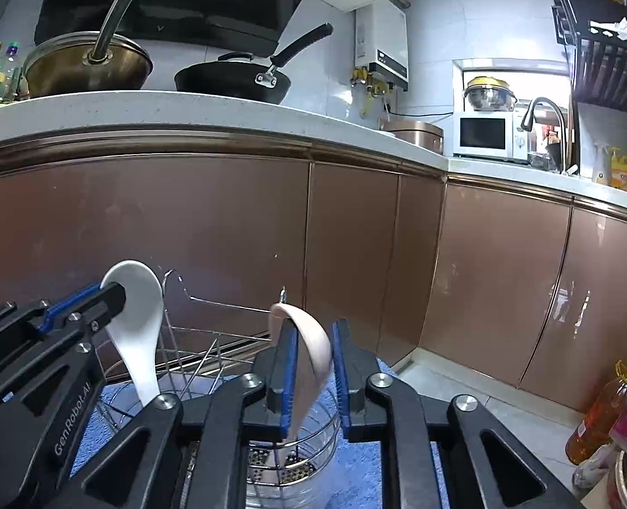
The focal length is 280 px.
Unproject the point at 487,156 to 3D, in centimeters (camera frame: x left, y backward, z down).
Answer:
(-85.3, -111.0, -48.1)

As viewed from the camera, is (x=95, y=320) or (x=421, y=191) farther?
(x=421, y=191)

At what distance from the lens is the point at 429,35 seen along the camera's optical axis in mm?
1170

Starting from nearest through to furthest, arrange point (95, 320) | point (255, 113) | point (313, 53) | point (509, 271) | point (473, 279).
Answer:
1. point (95, 320)
2. point (255, 113)
3. point (509, 271)
4. point (473, 279)
5. point (313, 53)

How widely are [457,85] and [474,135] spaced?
0.33 meters

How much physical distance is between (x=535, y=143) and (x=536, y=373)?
99.0cm

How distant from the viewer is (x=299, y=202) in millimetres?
452

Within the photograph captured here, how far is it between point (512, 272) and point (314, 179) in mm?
684

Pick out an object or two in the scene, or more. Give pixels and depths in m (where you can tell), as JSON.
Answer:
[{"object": "pink spoon", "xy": [308, 354]}, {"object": "white spoon", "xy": [139, 323], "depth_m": 0.141}, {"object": "oil bottle", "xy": [601, 413]}]

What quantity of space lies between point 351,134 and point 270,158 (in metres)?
0.18

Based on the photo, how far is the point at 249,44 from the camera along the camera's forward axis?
2.509 feet

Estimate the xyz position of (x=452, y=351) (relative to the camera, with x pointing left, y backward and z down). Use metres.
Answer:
(-0.509, -0.883, 0.355)

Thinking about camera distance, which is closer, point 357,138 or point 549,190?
point 357,138

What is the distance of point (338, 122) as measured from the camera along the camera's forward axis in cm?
45.7

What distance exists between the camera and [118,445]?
0.04 metres

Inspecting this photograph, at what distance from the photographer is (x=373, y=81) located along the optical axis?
119.7cm

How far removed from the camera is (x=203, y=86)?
1.744 feet

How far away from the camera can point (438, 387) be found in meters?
0.86
